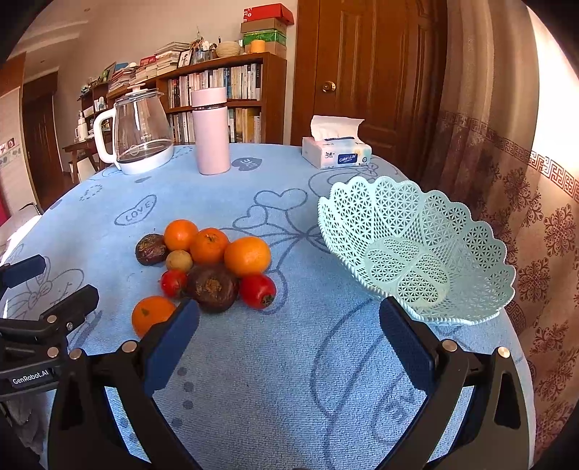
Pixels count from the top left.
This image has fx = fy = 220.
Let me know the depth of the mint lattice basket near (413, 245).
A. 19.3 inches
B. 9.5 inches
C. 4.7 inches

B.

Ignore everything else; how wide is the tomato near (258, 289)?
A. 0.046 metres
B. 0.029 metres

B.

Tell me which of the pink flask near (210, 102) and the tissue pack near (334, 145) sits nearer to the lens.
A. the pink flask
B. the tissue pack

A.

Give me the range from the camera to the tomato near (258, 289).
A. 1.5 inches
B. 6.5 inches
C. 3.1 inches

B.

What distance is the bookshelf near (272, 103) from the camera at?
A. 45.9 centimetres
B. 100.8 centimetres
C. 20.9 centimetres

B.

